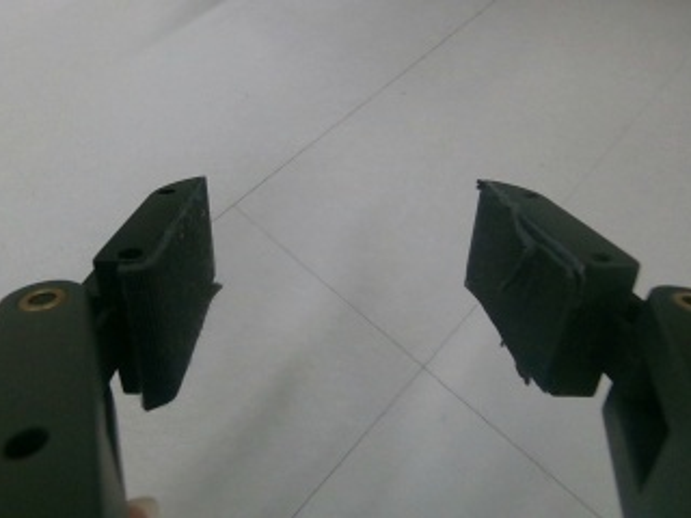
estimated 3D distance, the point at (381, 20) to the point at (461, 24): 40 mm.
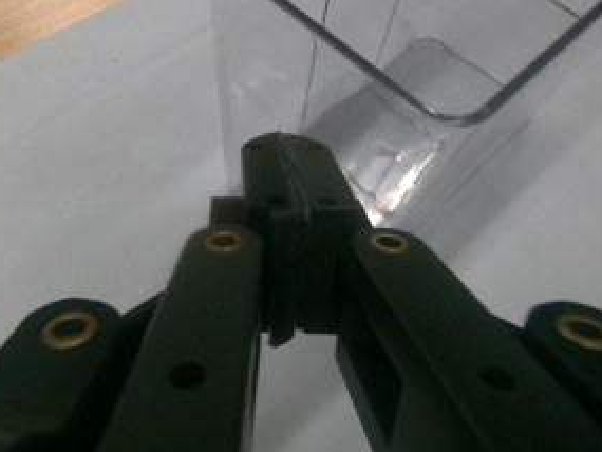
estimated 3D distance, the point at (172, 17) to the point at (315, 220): 167 mm.
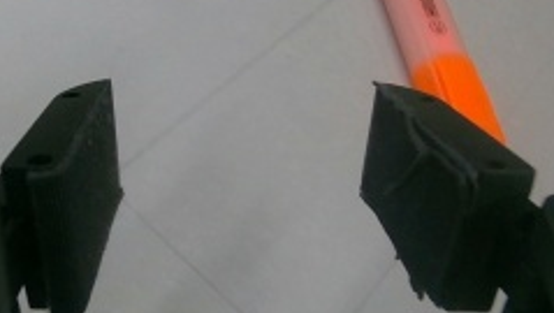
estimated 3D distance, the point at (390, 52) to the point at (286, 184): 83 mm.
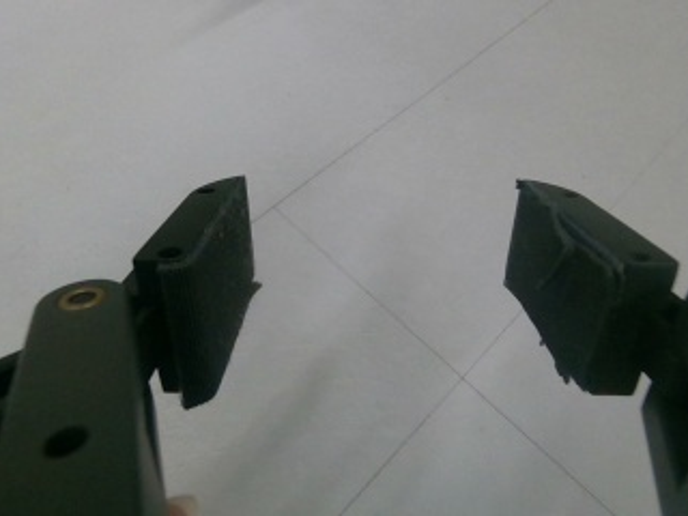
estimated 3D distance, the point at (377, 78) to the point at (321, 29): 45 mm.
